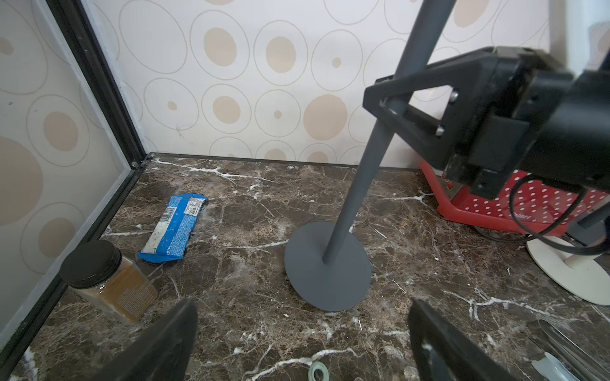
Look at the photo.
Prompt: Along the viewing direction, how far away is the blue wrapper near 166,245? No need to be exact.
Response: roughly 13 inches

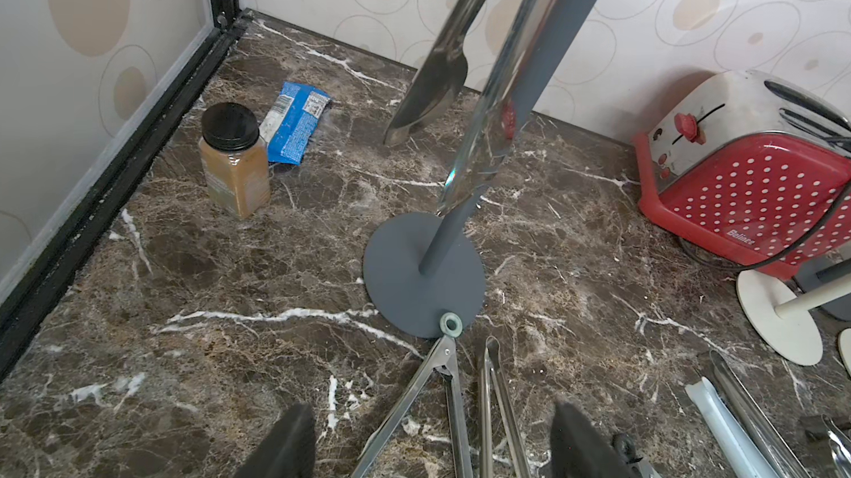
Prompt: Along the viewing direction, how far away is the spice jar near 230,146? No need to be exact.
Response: roughly 12 inches

